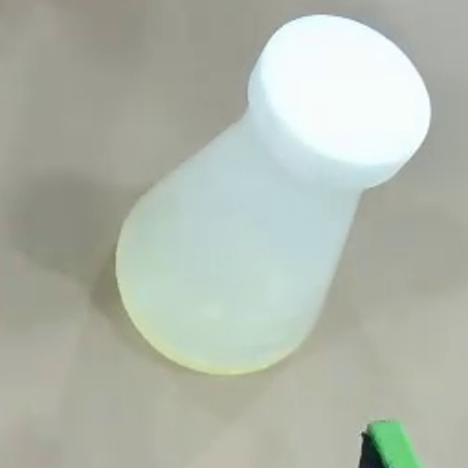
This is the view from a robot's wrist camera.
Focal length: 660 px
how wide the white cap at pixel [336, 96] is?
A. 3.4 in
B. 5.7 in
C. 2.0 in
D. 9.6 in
C
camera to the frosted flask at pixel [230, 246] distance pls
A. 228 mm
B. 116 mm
A
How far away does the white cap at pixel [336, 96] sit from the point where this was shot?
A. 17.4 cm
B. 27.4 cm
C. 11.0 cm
A
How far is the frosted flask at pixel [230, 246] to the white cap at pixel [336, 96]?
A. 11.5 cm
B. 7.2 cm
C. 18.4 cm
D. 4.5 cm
B
